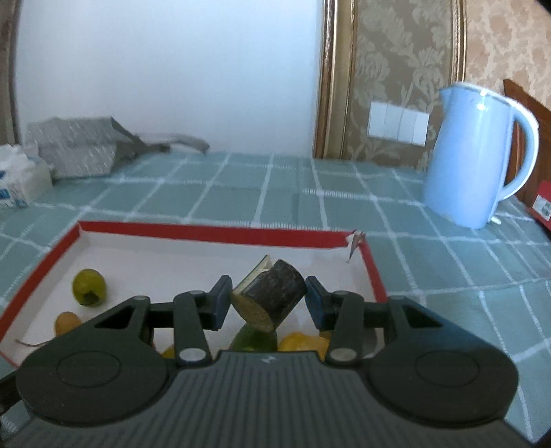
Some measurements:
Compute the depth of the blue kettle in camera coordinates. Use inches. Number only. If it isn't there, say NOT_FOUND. 11.6
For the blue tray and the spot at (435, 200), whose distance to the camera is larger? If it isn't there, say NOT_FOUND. NOT_FOUND
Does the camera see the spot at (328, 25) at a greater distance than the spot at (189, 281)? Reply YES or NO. YES
